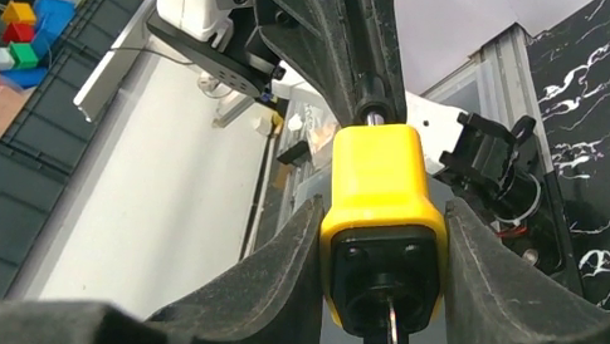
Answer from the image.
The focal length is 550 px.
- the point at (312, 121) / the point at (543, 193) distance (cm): 52.7
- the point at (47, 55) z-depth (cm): 270.7
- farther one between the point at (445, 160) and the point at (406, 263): point at (445, 160)
